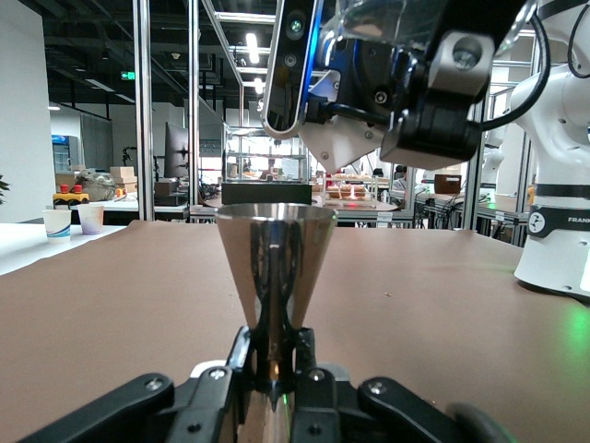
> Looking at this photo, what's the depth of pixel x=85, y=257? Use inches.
That's 30.1 inches.
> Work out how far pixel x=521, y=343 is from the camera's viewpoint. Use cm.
The camera is 42.7 centimetres from pixel x=521, y=343.
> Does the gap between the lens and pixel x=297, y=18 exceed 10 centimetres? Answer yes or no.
yes
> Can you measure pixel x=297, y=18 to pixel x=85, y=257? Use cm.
I'd say 74.7 centimetres.
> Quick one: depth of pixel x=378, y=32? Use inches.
Close to 7.2 inches.
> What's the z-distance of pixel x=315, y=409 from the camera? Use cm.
Approximately 9.5 centimetres.
